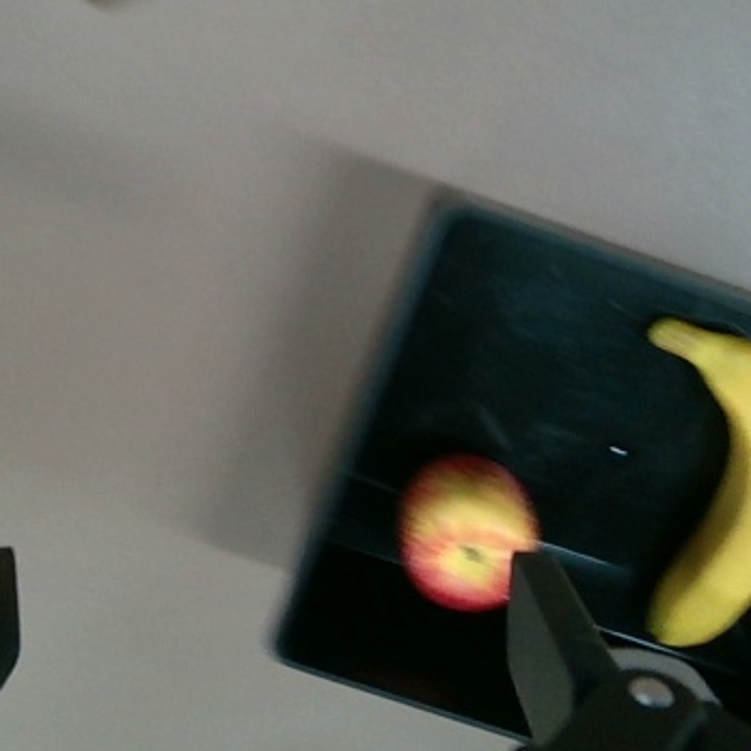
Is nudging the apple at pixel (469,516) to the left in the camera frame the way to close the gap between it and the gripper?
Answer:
Yes.
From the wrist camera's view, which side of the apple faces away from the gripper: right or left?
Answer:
Right.
